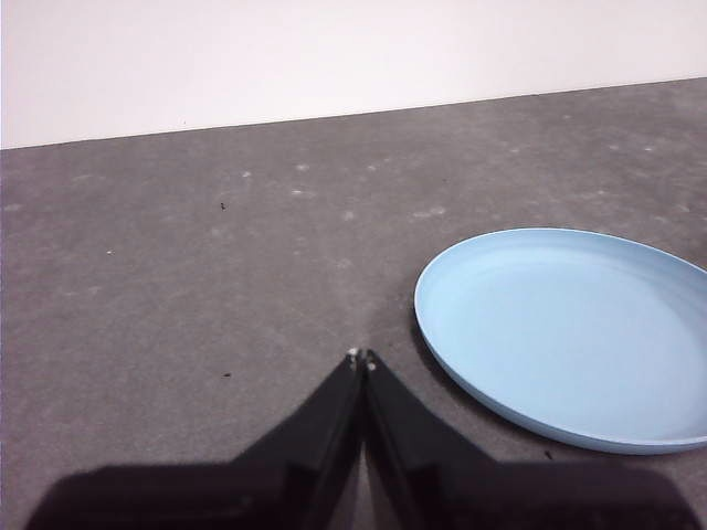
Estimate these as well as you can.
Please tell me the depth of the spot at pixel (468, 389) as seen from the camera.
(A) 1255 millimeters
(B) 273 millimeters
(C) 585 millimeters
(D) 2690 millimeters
B
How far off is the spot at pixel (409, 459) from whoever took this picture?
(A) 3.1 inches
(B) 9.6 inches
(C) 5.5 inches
A
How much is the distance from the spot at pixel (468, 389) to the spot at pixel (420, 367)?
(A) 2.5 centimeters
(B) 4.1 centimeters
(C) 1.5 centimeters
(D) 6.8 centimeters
B
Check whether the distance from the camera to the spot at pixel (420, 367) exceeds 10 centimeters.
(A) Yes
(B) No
A
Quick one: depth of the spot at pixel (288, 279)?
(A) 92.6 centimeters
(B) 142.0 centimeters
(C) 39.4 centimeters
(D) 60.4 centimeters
C
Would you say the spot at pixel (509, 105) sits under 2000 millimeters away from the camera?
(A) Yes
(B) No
A
